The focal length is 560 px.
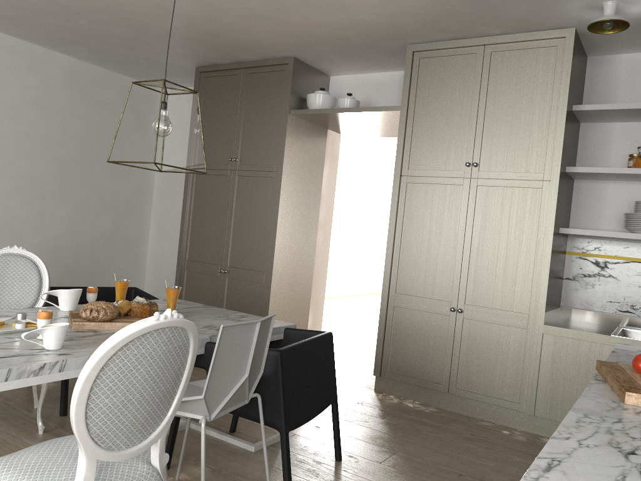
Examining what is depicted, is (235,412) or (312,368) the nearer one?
(235,412)

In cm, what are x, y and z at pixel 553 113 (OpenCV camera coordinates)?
(137, -74, 326)

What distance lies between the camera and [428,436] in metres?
3.03

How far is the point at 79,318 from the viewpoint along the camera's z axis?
2.24 metres

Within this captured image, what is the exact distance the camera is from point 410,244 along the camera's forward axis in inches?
146

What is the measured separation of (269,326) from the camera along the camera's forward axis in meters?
2.06

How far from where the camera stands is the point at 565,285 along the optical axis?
3649mm

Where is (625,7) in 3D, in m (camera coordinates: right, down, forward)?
(1.58, -1.21, 2.88)

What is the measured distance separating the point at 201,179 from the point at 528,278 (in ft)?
9.20

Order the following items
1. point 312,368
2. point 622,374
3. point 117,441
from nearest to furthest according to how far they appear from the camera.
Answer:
point 117,441, point 622,374, point 312,368

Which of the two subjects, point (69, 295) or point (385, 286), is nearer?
point (69, 295)

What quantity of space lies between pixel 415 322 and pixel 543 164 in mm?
1273

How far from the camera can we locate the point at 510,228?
337 centimetres

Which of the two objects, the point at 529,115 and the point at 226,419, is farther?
the point at 529,115

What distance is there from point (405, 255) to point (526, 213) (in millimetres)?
821

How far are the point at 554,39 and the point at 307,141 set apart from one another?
1.98 m

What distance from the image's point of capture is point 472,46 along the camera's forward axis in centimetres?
353

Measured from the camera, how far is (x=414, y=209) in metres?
3.71

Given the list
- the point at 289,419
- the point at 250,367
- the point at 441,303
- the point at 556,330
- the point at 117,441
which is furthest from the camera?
the point at 441,303

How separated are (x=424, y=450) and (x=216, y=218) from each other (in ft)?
8.64

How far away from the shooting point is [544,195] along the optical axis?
3.27 m

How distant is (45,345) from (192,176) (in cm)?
313

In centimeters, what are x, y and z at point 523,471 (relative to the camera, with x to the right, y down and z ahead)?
(98, 112, 268)
